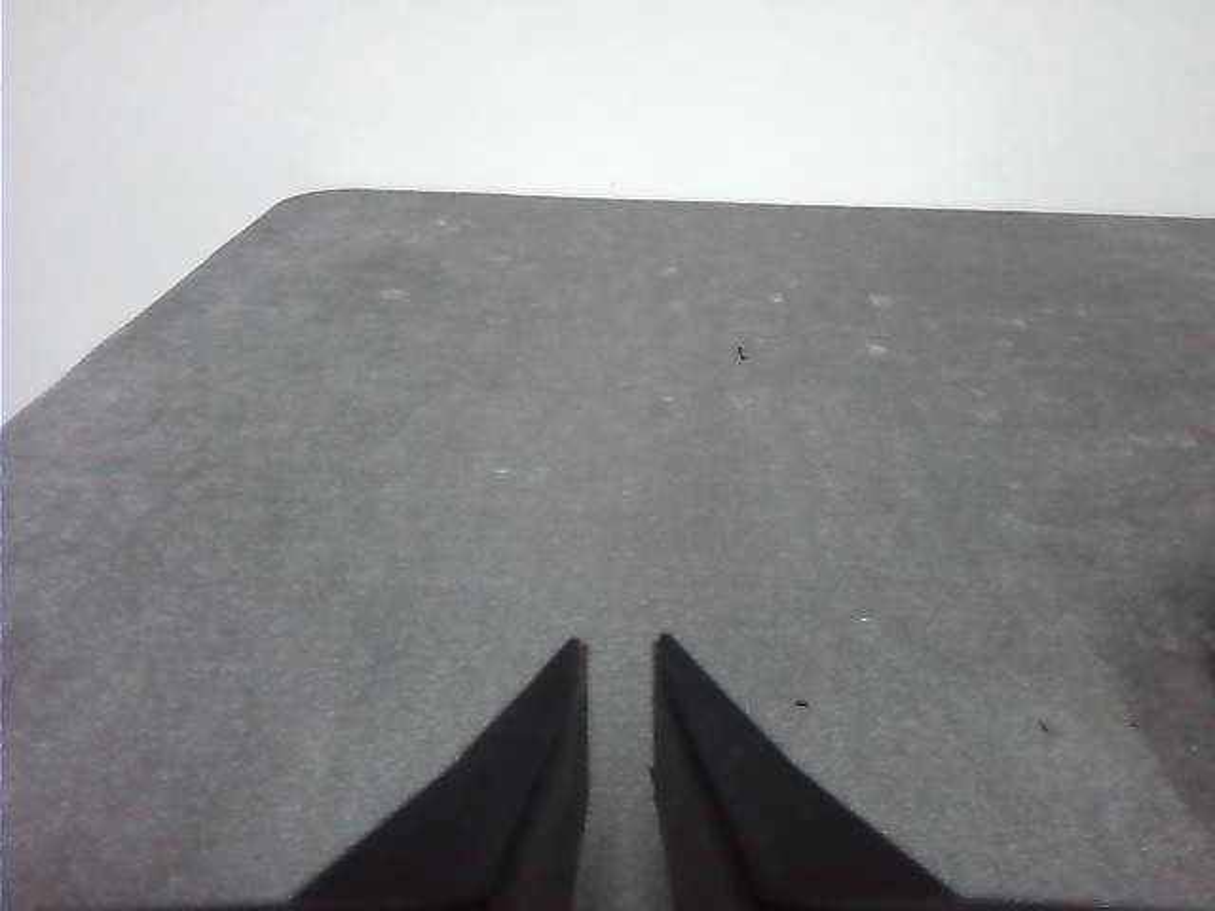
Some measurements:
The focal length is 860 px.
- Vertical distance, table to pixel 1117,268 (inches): 0.0
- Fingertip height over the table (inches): 4.6
